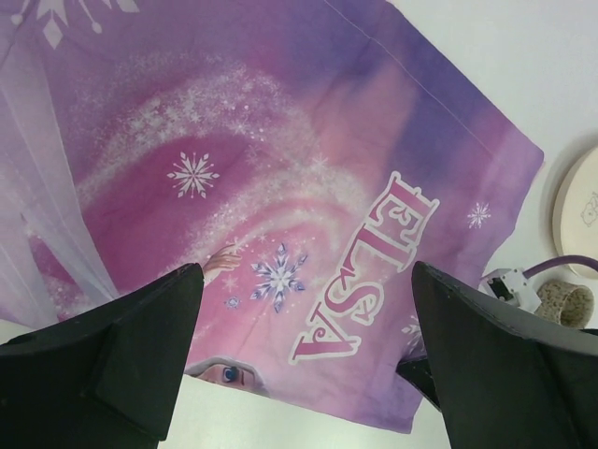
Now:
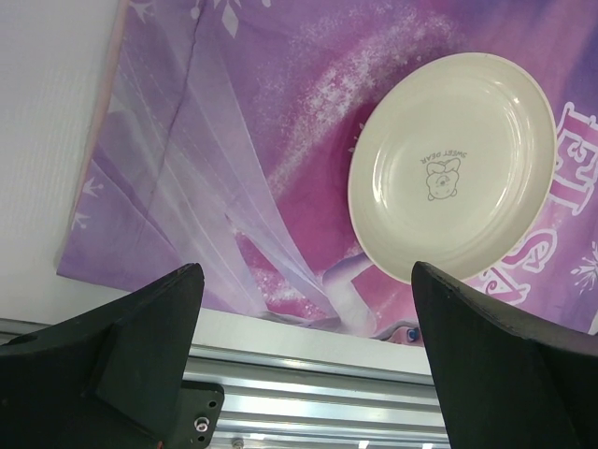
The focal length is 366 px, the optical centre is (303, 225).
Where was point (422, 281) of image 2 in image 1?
on the gripper
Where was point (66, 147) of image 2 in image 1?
out of view
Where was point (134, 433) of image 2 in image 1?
on the gripper
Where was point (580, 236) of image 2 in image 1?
hidden
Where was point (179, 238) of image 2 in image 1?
hidden
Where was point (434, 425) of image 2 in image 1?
out of view
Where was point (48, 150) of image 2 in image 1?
out of view
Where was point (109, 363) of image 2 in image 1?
on the gripper
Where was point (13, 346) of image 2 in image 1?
on the gripper
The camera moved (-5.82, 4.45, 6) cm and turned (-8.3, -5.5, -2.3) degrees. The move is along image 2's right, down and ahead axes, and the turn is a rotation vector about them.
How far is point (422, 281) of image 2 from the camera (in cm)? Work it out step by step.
In image 1: it moves with the camera, so can't triangulate
Depth by eye ≈ 13.5 cm
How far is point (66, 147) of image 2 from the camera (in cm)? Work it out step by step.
In image 1: out of view, so can't triangulate
Depth by eye ≈ 24.7 cm
